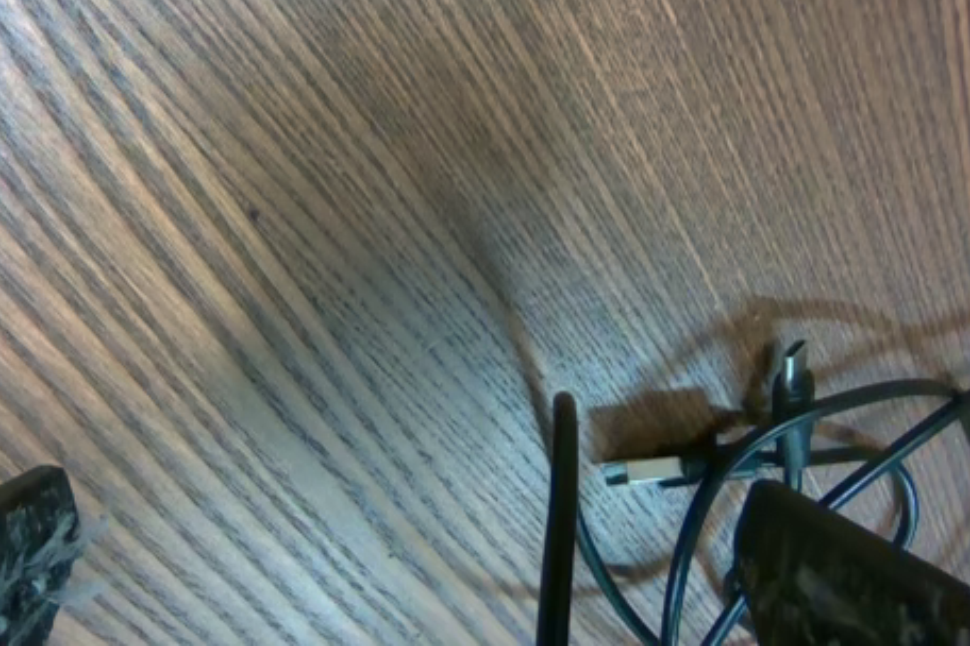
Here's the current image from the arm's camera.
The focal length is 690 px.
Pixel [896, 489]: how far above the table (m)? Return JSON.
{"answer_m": 0.000}

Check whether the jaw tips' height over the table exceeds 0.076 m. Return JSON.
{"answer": false}

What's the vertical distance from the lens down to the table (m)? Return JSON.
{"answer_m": 0.110}

